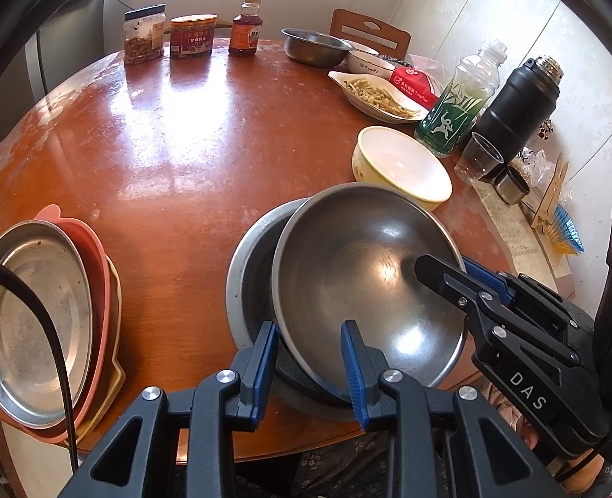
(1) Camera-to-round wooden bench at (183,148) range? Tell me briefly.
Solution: The round wooden bench at (183,148) sits about 231mm away.
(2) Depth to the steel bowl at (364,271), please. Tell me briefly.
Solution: The camera is 147mm from the steel bowl at (364,271).
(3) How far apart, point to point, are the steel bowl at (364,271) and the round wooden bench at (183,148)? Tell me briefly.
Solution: 222mm
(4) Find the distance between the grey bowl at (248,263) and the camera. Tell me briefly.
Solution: Close to 124mm.
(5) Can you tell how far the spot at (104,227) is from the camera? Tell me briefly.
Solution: 166mm.
